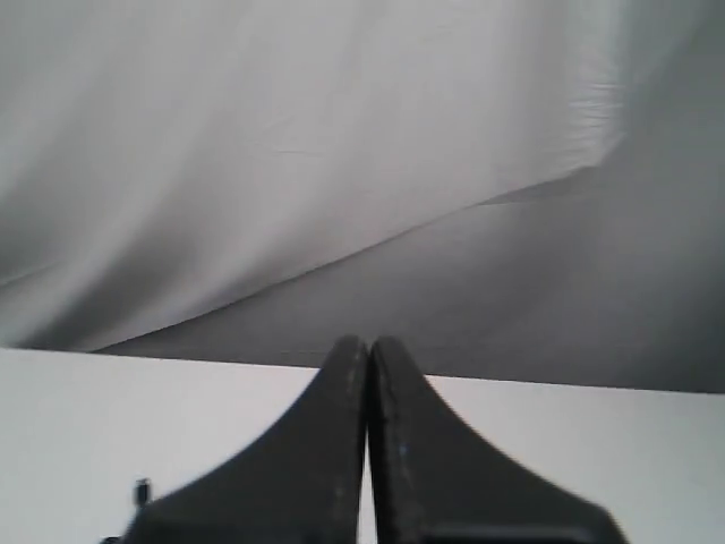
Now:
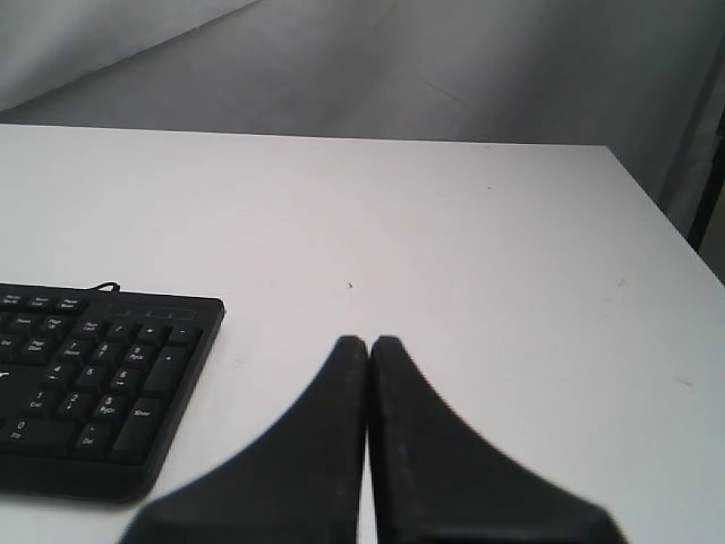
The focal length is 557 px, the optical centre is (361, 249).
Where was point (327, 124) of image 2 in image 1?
[512, 335]
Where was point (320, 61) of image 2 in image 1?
[505, 281]
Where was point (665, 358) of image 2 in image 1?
out of view
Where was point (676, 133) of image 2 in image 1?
out of view
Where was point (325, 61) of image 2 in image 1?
[511, 281]
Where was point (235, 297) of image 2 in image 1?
out of view
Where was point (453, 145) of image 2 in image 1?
[670, 415]
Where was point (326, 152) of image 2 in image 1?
[523, 424]
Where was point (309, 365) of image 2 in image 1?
out of view
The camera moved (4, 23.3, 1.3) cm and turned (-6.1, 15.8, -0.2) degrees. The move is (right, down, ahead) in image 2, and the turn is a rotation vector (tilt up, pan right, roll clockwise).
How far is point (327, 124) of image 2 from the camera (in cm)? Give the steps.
Same point in image 1: (512, 335)
Lens distortion: small
With the camera's turn undone = (512, 335) rotated by (6.1, -15.8, 0.2) degrees = (354, 273)
Shift in y = 273 - 124 = 149 px
Pixels from centre = 273 - 249 = 24 px
Depth = (focal length × move down - pixels from centre × move ahead) / shift = (557 × 23.3 - 24 × 1.3) / 149 = (12978.1 - 31.2) / 149 = 12946.9 / 149 = 86.9 cm
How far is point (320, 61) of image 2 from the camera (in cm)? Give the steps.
Same point in image 1: (505, 281)
Lens distortion: small
With the camera's turn undone = (505, 281) rotated by (6.1, -15.8, 0.2) degrees = (348, 221)
Shift in y = 221 - 61 = 160 px
Pixels from centre = 221 - 249 = -28 px
Depth = (focal length × move down - pixels from centre × move ahead) / shift = (557 × 23.3 - (-28) × 1.3) / 160 = (12978.1 - (-36.4)) / 160 = 13014.5 / 160 = 81.3 cm
